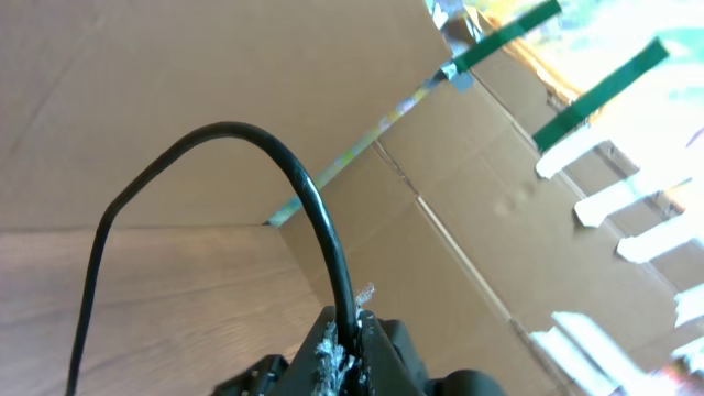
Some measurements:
Depth-wise, of the surface at (387,39) and the surface at (250,237), the nearer is the surface at (387,39).
The camera's distance to the surface at (336,336) comes out to 0.080 m.
The surface at (244,353) appears at a camera distance of 0.779 m.
The distance between the lens and the surface at (433,213) is 0.976 m.
Seen from the camera, the surface at (176,106) lies at a depth of 0.577 m.
The surface at (48,150) appears at a camera distance of 0.513 m.
From the surface at (176,106) to the surface at (244,353) it is 0.532 m.
